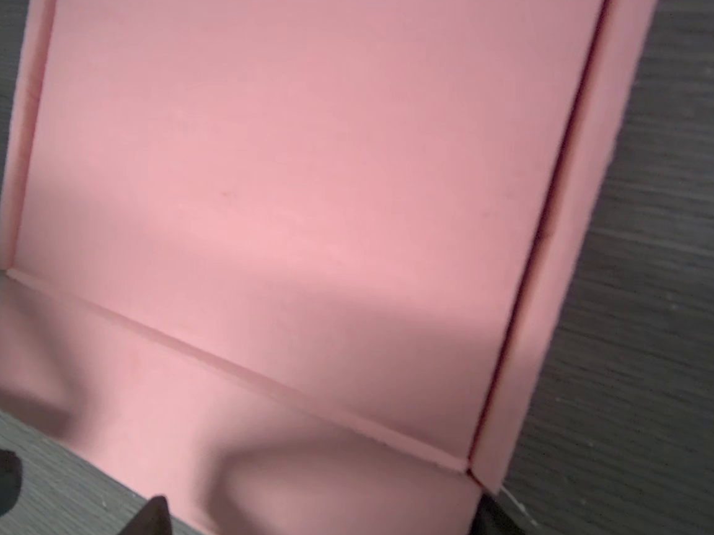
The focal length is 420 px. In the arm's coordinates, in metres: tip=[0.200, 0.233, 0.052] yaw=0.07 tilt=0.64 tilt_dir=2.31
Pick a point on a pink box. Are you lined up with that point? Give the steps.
Pink box: pixel (319, 103)
Spot straight below the gripper: (315, 516)
Offset right in the image ≈ 0.003 m
Offset up in the image ≈ 0.088 m
Image right, in the arm's axes = (cos(yaw), sin(yaw)) = (cos(0.07), sin(0.07)) = (0.998, 0.070)
Image up, in the arm's axes = (-sin(yaw), cos(yaw)) = (-0.070, 0.998)
Move = offset right × image right + offset up × image up = 0.003 × (0.998, 0.070) + 0.088 × (-0.070, 0.998) = (-0.003, 0.088) m
New position = tip + move = (0.200, 0.233) + (-0.003, 0.088) = (0.197, 0.321) m
Distance to move = √((-0.003)² + 0.088²) = 0.088 m
Lined up (within 0.02 m)? 0.088 ≥ 0.02, so no
